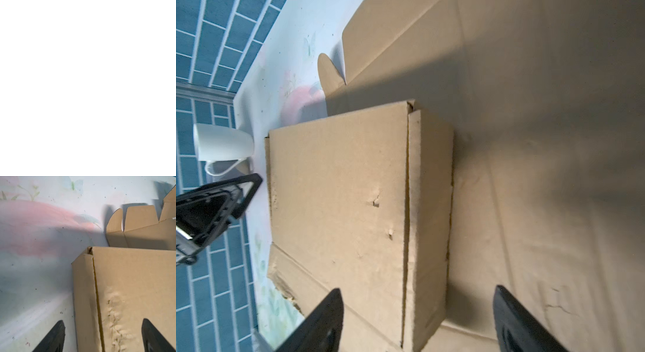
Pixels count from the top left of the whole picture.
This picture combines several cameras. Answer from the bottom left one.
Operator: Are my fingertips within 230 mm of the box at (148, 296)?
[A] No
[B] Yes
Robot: [B]
